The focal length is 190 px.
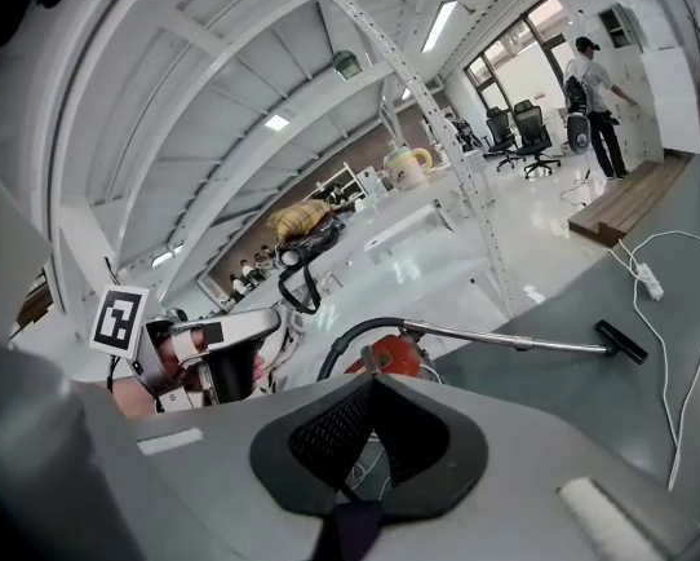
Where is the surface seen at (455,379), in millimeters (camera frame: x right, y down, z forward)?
(471, 461, 760)

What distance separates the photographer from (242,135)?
3.251ft

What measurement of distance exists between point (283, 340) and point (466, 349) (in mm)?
1032

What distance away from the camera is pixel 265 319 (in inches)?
7.63

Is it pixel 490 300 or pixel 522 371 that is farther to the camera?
pixel 490 300

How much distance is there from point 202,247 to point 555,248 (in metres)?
2.570

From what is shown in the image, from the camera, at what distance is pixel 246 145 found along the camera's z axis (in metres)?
1.058

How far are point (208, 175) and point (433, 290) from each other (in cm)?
159.2

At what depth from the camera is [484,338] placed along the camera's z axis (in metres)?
0.518

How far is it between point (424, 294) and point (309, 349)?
71.3 centimetres

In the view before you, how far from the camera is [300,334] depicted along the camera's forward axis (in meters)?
1.231

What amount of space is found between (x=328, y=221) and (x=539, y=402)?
3.549 ft

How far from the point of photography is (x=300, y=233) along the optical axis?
772 mm

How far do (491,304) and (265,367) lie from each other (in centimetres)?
145.3

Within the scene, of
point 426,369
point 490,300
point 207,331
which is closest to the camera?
point 207,331

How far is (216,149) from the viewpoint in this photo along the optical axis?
941 mm

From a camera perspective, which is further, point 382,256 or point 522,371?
point 382,256

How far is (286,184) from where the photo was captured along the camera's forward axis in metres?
1.146

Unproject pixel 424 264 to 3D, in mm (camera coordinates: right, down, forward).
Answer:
(384, -83, 958)

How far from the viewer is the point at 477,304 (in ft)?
3.690

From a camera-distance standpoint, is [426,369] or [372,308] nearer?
[426,369]

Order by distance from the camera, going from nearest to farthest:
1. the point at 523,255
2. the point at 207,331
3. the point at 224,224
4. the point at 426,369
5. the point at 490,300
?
the point at 207,331
the point at 426,369
the point at 224,224
the point at 490,300
the point at 523,255

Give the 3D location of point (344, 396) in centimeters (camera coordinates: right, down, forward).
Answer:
(-0.4, 5.4, 8.4)
